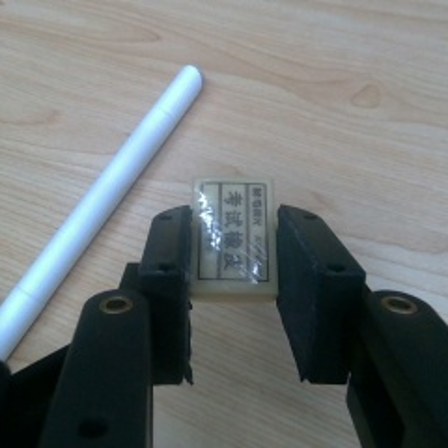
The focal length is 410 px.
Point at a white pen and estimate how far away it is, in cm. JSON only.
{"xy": [8, 325], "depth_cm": 13.9}
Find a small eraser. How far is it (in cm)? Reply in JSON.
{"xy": [234, 232], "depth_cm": 11.0}
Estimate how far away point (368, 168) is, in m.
0.17
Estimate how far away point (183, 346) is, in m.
0.08
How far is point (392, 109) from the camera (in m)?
0.18
